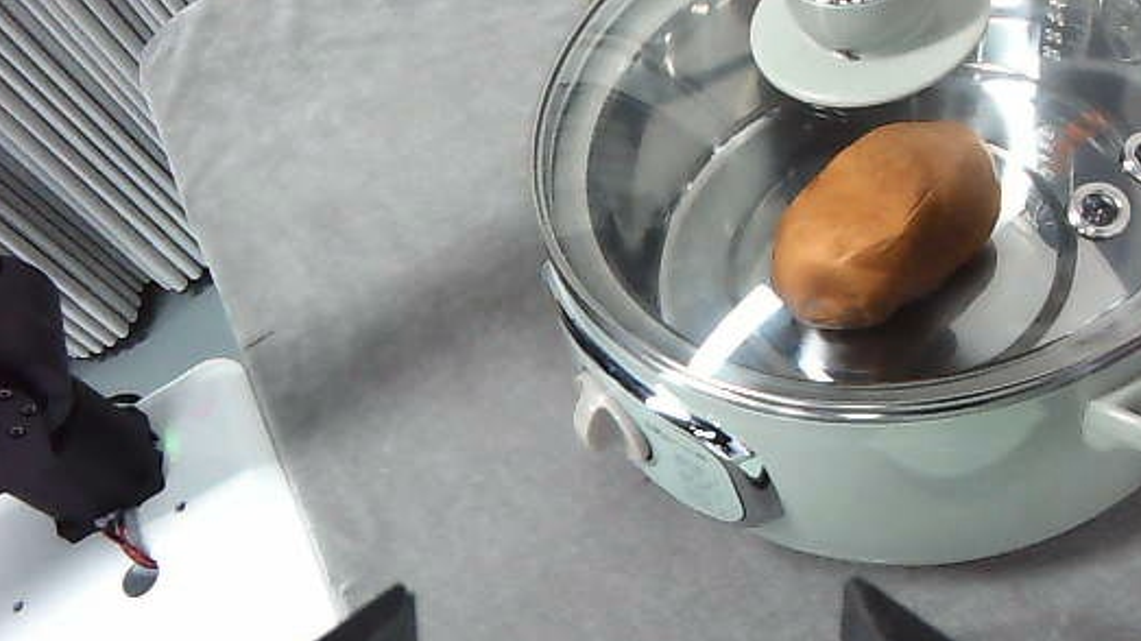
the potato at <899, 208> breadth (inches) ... 2.4
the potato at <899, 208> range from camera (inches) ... 13.4
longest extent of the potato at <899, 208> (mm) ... 89
